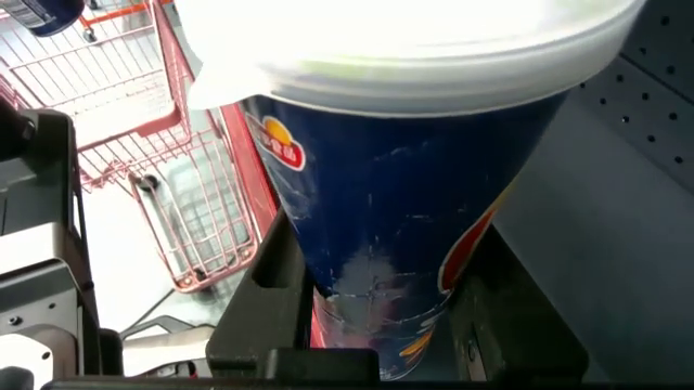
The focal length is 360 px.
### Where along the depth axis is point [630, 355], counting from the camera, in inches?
Approx. 8.2 in

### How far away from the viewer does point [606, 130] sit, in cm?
Approx. 30.0 cm

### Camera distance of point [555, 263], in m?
Approx. 0.237 m

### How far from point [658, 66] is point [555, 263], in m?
Approx. 0.163 m

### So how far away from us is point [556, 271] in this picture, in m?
Approx. 0.234 m

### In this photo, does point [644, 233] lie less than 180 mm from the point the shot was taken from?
Nope

